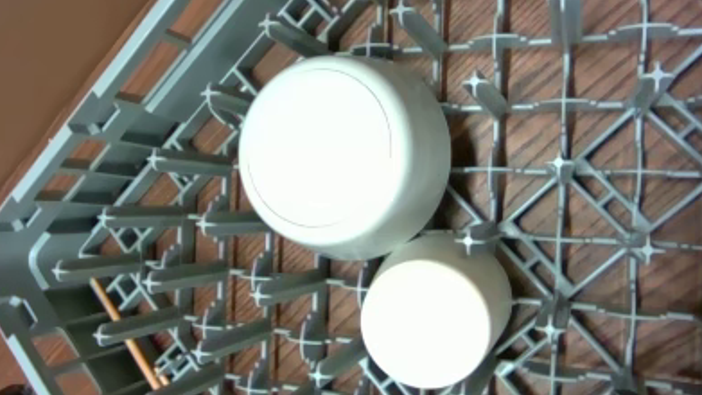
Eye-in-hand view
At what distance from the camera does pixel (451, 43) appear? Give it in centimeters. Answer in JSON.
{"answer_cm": 35.9}

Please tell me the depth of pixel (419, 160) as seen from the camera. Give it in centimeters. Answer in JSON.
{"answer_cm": 29.1}

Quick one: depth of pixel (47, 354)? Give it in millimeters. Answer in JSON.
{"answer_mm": 383}

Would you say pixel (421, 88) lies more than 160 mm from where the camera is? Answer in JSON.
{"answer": true}

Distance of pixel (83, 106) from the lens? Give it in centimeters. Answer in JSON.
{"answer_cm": 34.8}

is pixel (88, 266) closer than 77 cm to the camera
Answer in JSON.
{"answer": true}

